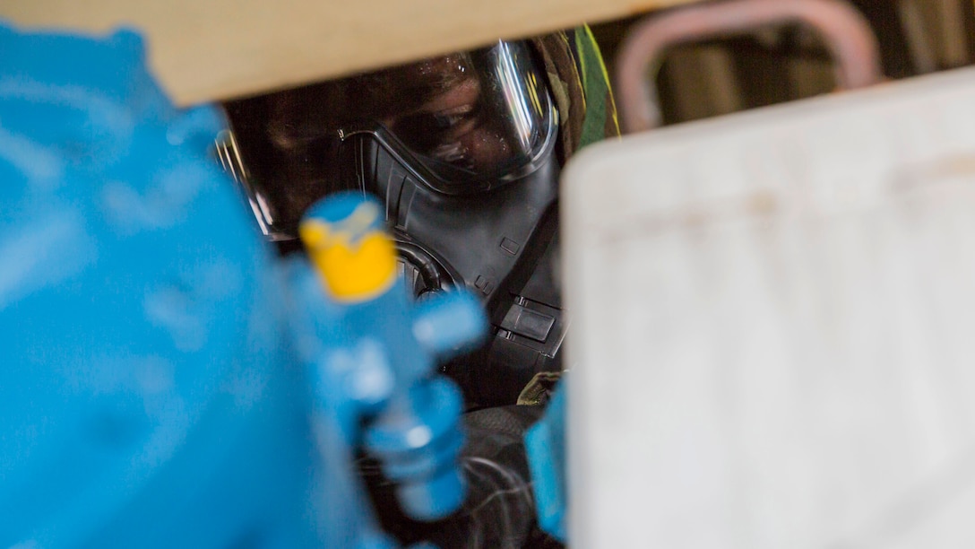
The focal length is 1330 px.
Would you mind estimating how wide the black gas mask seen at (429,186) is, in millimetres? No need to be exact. About 174 millimeters.
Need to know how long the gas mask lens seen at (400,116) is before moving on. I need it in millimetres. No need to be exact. About 161 millimeters.
